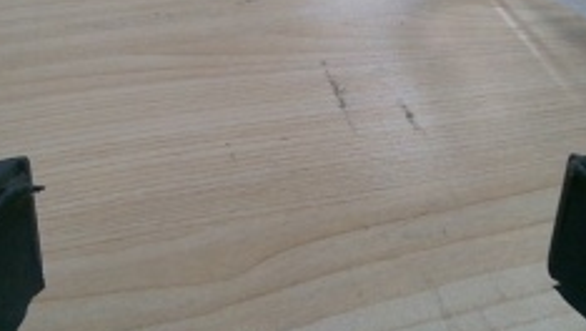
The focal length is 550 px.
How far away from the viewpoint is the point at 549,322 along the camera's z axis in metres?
0.19

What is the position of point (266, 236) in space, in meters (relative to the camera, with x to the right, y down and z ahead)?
(-0.011, 0.028, 0.214)

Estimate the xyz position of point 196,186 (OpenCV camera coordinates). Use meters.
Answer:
(-0.042, 0.009, 0.230)

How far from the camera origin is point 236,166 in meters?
0.24

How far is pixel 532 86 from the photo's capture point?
281 millimetres

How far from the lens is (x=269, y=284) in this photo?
0.20 metres

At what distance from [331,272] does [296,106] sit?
0.09 m

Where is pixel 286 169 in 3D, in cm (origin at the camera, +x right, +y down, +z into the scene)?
(-0.3, 0.1, 23.9)

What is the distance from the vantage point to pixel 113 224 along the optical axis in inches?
8.46

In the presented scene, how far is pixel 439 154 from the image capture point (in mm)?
247

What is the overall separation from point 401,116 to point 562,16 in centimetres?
13.4

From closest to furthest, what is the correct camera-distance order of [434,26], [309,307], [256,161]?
1. [309,307]
2. [256,161]
3. [434,26]

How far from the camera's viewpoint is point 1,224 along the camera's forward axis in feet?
0.25

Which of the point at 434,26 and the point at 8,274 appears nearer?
the point at 8,274

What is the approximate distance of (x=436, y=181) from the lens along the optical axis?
236mm

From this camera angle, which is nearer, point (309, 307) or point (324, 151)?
point (309, 307)

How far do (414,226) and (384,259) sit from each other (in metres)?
0.02

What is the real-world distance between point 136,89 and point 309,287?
14.1 centimetres

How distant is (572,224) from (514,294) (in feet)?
0.36

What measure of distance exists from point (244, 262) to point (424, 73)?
0.14 m

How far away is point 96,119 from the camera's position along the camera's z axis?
0.848 feet

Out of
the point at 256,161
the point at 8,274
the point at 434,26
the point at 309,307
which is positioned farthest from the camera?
the point at 434,26

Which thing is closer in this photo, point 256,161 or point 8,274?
point 8,274
